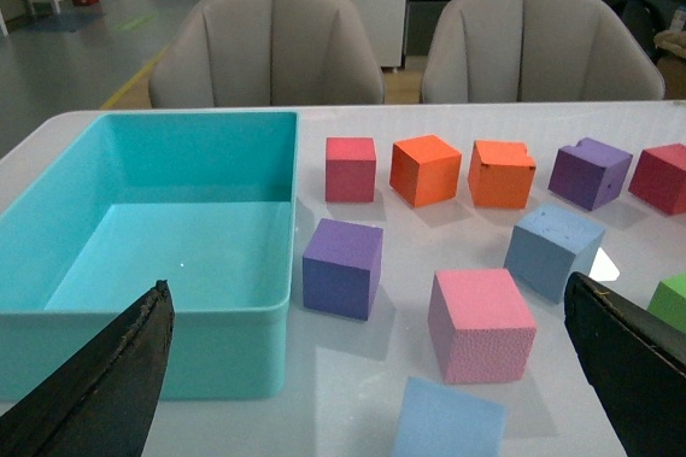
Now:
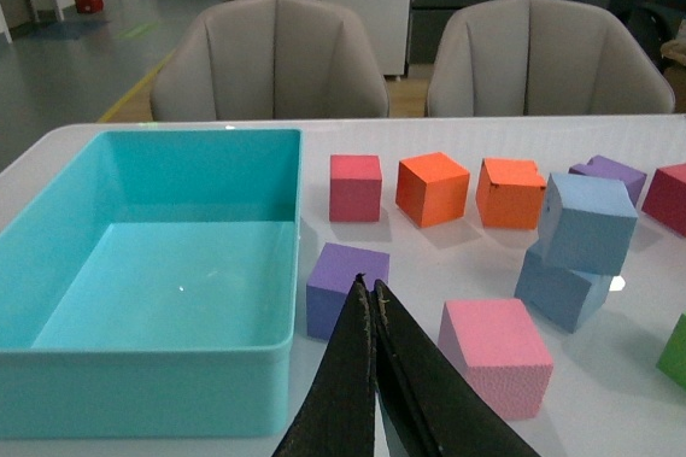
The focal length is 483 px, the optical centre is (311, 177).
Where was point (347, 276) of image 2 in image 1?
[342, 249]
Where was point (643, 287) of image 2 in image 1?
[626, 261]
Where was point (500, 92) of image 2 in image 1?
[494, 79]
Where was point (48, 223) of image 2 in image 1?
[53, 201]
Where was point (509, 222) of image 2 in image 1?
[499, 201]
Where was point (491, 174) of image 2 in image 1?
[482, 155]
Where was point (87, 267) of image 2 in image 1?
[90, 245]
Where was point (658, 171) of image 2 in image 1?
[644, 152]
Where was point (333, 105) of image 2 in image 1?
[329, 93]
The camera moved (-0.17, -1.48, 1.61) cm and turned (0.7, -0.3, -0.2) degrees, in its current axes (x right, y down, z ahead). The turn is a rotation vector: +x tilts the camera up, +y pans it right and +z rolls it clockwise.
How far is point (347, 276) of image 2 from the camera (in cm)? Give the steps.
Match in image 1: (342, 249)
Lens distortion: small
Corrected for the turn = (342, 249) rotated by (-0.7, 0.3, 0.2) degrees = (344, 255)
Disparity in y = 255 - 276 = -21 px
Pixels from centre = 255 - 177 = 78 px
Depth = (focal length * move down - pixels from centre * move ahead) / disparity = (483 * (-1.48) - 78 * 1.61) / (-21) = (-714.84 - 125.58) / (-21) = -840.42 / (-21) = 40.0 cm
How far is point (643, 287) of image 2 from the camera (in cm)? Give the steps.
Match in image 1: (626, 261)
Lens distortion: small
Corrected for the turn = (626, 261) rotated by (-0.7, 0.3, 0.2) degrees = (630, 269)
Disparity in y = 269 - 287 = -18 px
Pixels from centre = 269 - 177 = 92 px
Depth = (focal length * move down - pixels from centre * move ahead) / disparity = (483 * (-1.48) - 92 * 1.61) / (-18) = (-714.84 - 148.12) / (-18) = -862.96 / (-18) = 47.9 cm
